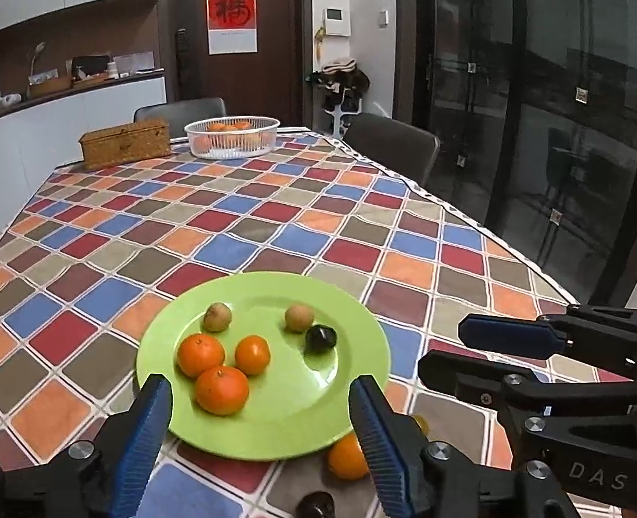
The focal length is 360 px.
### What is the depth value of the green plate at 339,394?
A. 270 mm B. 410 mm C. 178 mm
A.

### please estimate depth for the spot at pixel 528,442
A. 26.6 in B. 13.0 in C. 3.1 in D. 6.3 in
C.

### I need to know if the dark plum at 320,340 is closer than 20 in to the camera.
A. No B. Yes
B.

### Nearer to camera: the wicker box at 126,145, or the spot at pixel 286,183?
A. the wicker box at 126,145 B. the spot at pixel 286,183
B.

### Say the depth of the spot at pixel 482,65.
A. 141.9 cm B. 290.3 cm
A.

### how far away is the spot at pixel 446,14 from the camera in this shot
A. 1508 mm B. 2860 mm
A.

